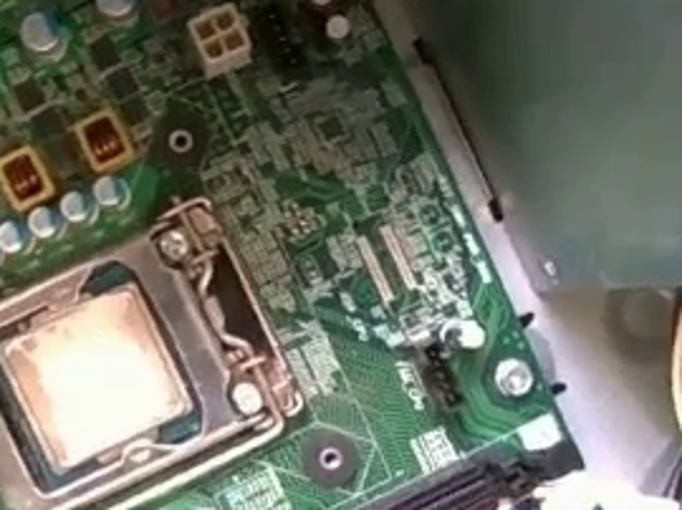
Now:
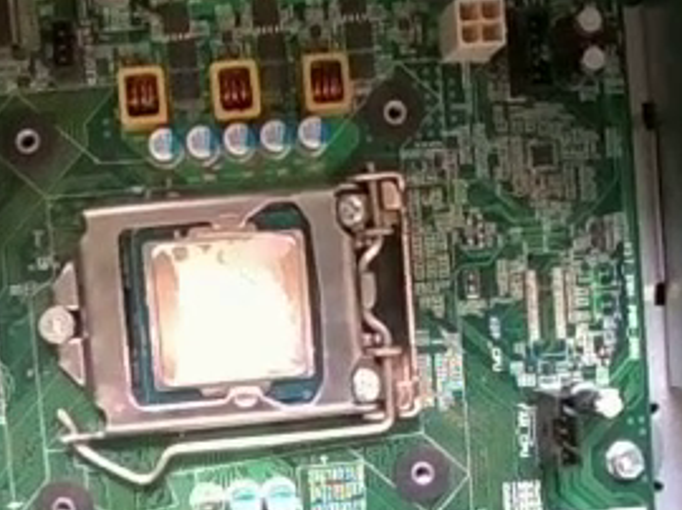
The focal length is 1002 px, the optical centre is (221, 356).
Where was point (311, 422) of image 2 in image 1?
[209, 451]
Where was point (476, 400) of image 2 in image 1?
[355, 374]
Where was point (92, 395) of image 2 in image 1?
[1, 500]
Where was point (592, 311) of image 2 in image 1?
[432, 253]
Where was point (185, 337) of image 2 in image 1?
[63, 417]
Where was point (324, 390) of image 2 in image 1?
[208, 418]
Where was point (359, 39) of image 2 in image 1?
[124, 86]
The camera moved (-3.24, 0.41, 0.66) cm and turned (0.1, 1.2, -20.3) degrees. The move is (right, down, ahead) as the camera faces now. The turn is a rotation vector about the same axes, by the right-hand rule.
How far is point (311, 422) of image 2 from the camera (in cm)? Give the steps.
Match in image 1: (209, 451)
Lens distortion: small
Without the rotation = (209, 451) rotated by (-0.1, -1.2, 20.3) degrees = (156, 439)
Shift in x = 156 − 311 = -155 px
Pixels from centre = 156 − 221 = -65 px
Depth = (focal length × move right − pixels from centre × move ahead) ÷ shift = (1002 × (-3.24) − (-65) × 0.66) ÷ (-155) = (-3246.48 − (-42.9)) ÷ (-155) = -3203.58 ÷ (-155) = 20.7 cm
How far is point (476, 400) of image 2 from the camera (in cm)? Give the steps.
Match in image 1: (355, 374)
Lens distortion: small
Without the rotation = (355, 374) rotated by (-0.1, -1.2, 20.3) degrees = (319, 417)
Shift in x = 319 − 476 = -157 px
Pixels from centre = 319 − 221 = 98 px
Depth = (focal length × move right − pixels from centre × move ahead) ÷ shift = (1002 × (-3.24) − 98 × 0.66) ÷ (-157) = (-3246.48 − 64.68) ÷ (-157) = -3311.16 ÷ (-157) = 21.1 cm
